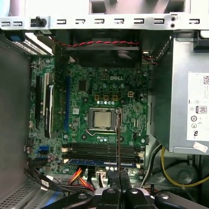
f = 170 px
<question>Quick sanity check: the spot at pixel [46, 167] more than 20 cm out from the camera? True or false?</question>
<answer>true</answer>
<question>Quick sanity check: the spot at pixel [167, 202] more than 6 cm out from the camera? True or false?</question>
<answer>true</answer>
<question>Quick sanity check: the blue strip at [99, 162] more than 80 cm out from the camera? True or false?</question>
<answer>false</answer>
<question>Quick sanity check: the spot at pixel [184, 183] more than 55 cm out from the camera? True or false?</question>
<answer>false</answer>
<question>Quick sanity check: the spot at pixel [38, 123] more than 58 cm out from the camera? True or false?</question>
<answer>false</answer>
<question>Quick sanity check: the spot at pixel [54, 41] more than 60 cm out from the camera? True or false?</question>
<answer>false</answer>
